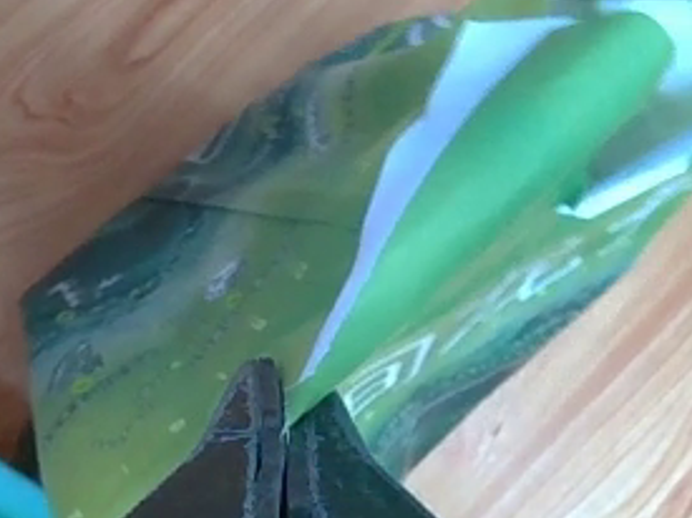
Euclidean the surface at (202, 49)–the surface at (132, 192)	6.7 centimetres
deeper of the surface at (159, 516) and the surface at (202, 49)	The surface at (202, 49)
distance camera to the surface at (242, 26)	44.8 centimetres
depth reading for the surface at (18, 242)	41.3 centimetres
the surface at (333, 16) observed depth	45.9 centimetres
